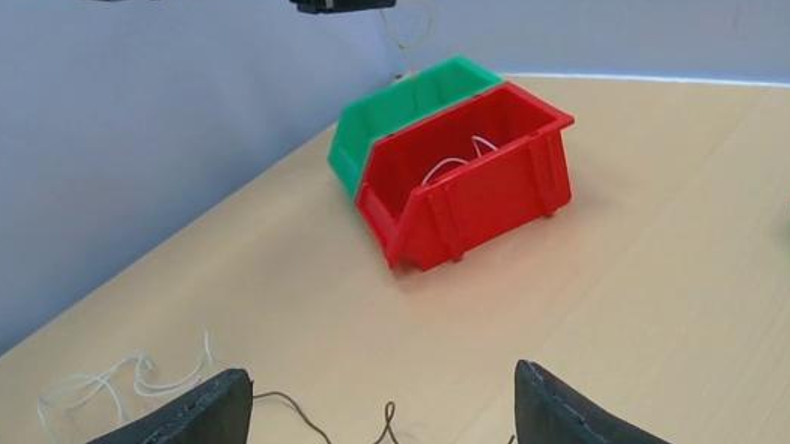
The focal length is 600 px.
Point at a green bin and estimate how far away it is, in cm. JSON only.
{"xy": [453, 80], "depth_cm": 64.7}
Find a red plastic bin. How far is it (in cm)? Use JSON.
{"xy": [477, 197], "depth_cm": 47.1}
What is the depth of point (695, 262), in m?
0.41
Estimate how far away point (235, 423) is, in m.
0.13
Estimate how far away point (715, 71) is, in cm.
59.6
